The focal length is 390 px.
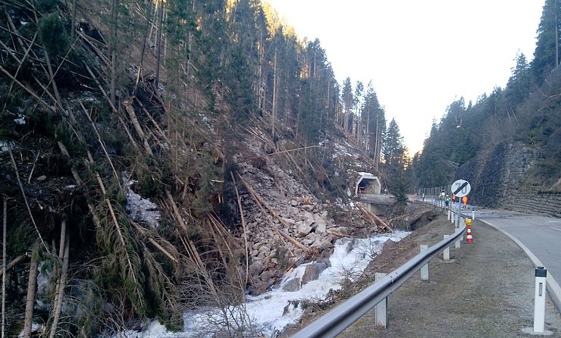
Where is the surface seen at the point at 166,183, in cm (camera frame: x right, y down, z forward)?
(-468, 58, 1584)

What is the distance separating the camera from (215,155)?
18469 mm

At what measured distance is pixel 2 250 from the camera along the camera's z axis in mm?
8742

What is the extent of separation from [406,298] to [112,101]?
14432mm

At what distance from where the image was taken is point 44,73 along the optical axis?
1228cm

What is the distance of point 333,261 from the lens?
57.3ft

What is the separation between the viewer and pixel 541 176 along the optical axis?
109 ft

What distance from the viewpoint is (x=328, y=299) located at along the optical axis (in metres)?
8.62

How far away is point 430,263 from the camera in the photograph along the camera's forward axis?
933cm

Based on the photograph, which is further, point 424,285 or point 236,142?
point 236,142

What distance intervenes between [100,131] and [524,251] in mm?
13987

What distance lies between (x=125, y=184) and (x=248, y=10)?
32343mm

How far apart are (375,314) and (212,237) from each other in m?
12.0

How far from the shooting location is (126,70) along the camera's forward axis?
17141 millimetres

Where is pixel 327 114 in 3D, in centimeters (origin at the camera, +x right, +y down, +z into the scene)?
(660, -765, 5381)

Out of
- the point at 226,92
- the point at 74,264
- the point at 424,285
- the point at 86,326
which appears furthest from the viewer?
the point at 226,92

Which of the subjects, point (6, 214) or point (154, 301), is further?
point (154, 301)

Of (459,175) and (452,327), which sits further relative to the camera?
(459,175)

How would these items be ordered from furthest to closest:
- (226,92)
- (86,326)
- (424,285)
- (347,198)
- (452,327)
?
(347,198)
(226,92)
(86,326)
(424,285)
(452,327)

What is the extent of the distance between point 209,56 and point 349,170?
35.4 meters

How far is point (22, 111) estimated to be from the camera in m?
10.8

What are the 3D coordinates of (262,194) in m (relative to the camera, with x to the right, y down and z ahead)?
(-1.06, 1.51, 22.97)

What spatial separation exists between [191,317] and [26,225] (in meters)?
4.49
